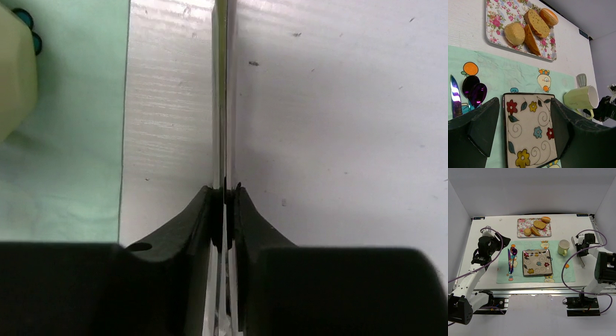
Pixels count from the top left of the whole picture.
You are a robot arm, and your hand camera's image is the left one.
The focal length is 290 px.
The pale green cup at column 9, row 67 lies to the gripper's left.
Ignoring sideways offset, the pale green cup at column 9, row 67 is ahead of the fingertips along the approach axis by 1.0 cm.
